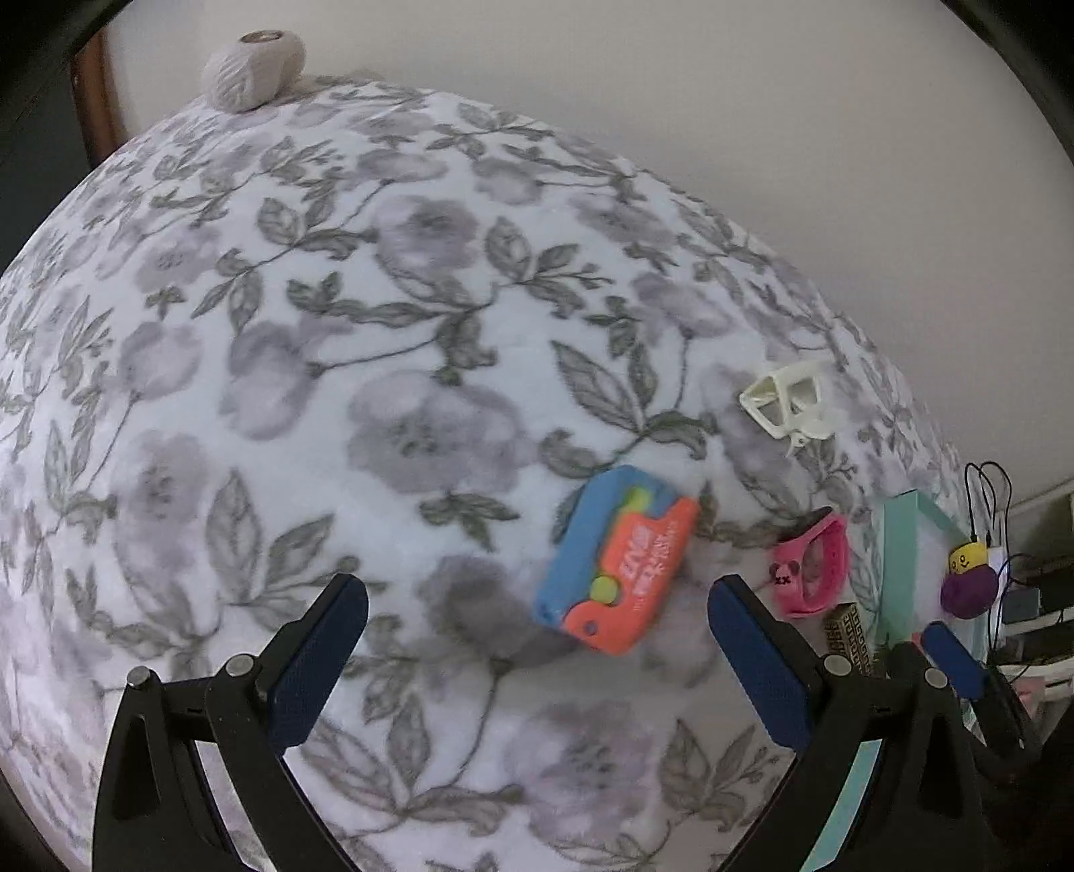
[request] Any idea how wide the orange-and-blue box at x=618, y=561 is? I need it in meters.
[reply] 0.045
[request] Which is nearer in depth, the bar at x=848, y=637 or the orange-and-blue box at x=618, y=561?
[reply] orange-and-blue box
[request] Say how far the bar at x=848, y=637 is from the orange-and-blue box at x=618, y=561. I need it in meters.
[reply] 0.158
